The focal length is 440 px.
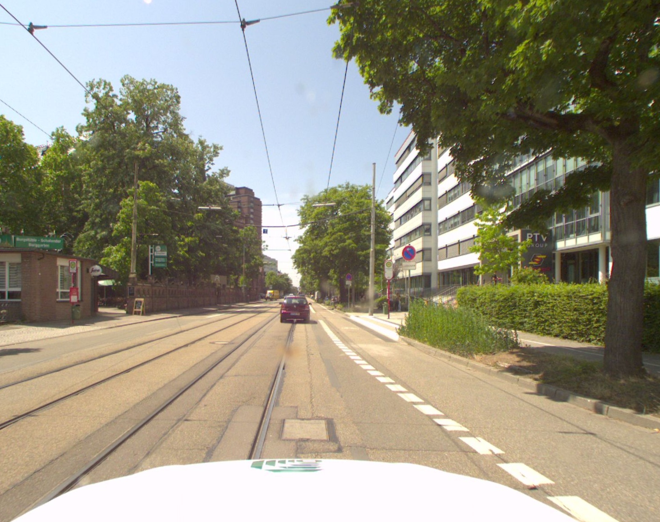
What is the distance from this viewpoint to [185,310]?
3791cm

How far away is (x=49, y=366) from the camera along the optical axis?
8.38 metres

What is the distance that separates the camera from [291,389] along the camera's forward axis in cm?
688

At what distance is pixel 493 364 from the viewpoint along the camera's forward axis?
9565 millimetres

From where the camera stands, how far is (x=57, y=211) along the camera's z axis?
180 ft

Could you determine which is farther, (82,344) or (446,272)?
(446,272)

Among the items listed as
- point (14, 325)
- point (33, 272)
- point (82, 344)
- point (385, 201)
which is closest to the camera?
point (82, 344)

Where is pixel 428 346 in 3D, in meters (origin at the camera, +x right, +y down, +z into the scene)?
(2.80, 2.50, 13.08)

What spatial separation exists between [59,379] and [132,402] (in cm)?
256

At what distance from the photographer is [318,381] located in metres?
7.51

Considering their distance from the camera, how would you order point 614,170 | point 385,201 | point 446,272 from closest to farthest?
1. point 614,170
2. point 385,201
3. point 446,272

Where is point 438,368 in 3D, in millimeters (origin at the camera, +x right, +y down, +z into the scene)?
(2279, 2306, 9619)

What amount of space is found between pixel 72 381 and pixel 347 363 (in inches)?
218

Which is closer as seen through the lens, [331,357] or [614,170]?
[614,170]

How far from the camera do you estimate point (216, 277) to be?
70.9 m

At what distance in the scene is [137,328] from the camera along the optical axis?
1870 cm

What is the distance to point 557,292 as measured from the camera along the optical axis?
51.1 feet

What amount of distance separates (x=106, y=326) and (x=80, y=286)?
19.6 feet

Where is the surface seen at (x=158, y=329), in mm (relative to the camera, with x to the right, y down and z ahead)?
(-7505, 2946, 18125)

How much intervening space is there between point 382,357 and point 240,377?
4.37 meters

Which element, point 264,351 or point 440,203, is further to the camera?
point 440,203

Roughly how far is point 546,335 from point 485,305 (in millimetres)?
5122

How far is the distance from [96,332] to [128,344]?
5.57m
